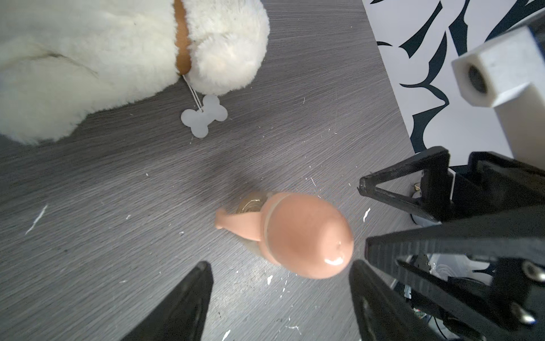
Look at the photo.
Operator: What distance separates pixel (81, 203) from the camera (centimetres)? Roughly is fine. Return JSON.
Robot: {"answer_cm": 17}
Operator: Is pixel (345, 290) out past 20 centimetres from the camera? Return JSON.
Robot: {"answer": true}
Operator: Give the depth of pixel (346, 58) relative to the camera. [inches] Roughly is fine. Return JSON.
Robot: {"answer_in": 17}
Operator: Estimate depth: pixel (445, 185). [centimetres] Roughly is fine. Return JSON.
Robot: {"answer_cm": 16}
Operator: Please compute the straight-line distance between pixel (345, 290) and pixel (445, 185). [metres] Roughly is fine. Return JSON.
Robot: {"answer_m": 0.25}
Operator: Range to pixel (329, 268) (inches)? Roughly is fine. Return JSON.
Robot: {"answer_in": 5}
